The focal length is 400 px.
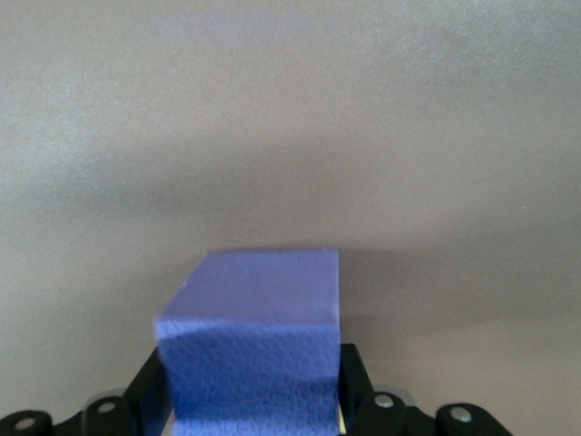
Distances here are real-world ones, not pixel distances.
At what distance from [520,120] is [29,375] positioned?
27.3 cm

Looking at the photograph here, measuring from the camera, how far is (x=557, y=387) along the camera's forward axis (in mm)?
189

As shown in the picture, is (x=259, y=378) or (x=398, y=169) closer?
(x=259, y=378)

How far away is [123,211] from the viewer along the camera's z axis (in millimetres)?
184

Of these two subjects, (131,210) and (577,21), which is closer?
(577,21)

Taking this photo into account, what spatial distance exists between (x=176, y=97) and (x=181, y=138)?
0.055 ft

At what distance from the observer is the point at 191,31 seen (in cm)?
15.7

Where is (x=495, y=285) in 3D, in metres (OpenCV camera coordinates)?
(0.090, 0.030, 0.177)

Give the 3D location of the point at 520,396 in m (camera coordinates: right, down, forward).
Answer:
(0.109, 0.085, 0.192)

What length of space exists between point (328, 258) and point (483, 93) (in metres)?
0.09

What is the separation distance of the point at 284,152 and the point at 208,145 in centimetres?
3.3

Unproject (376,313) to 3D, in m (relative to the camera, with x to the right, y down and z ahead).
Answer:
(0.040, 0.044, 0.187)

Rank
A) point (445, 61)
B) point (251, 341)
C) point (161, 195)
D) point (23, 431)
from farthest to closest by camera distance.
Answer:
point (161, 195), point (445, 61), point (251, 341), point (23, 431)

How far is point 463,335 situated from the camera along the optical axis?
0.609ft

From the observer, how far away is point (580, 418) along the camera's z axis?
19.2 centimetres

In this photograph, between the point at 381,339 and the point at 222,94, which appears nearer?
the point at 222,94

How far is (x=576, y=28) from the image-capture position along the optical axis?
0.14 meters

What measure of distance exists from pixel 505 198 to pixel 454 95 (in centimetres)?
4.8

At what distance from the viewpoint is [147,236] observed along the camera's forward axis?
0.19 meters

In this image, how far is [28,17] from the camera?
0.16 m

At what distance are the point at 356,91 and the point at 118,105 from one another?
0.10m

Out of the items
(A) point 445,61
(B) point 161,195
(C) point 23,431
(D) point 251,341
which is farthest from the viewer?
(B) point 161,195

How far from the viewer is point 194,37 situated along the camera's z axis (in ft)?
0.52
